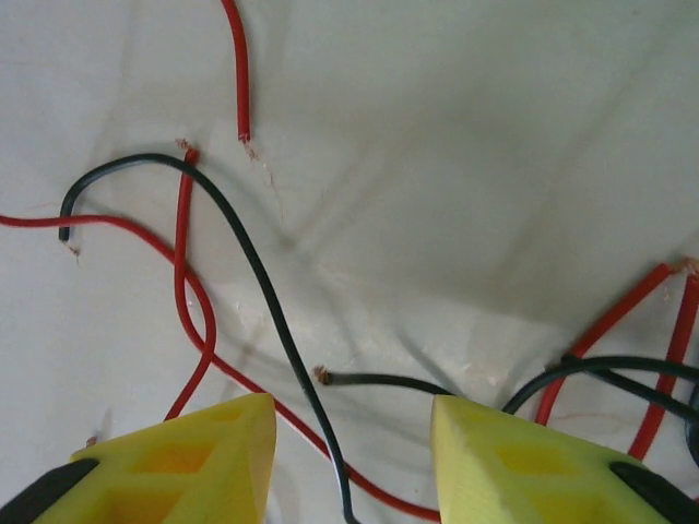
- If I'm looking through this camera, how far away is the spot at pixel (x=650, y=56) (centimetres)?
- 9.1 centimetres
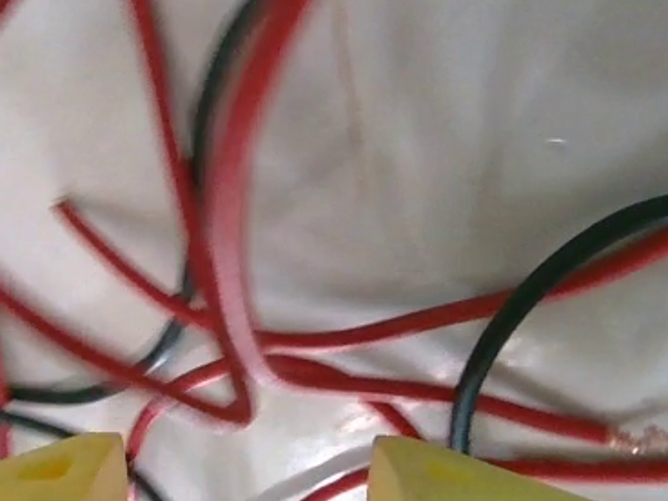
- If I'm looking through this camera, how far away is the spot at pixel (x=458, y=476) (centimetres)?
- 8.2 centimetres
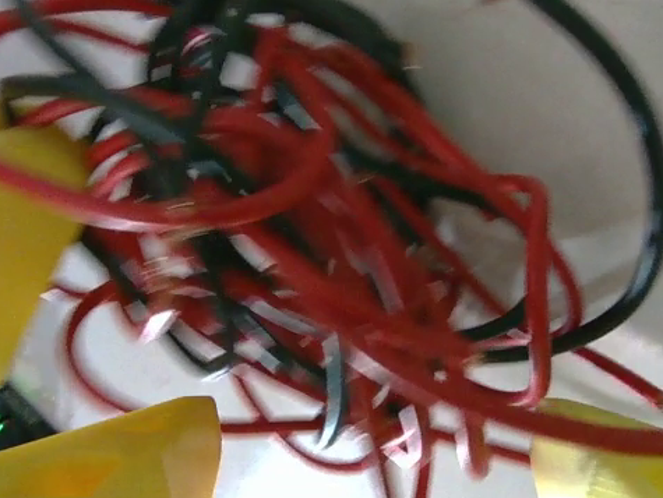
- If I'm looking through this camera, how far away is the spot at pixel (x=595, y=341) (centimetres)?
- 9.9 centimetres
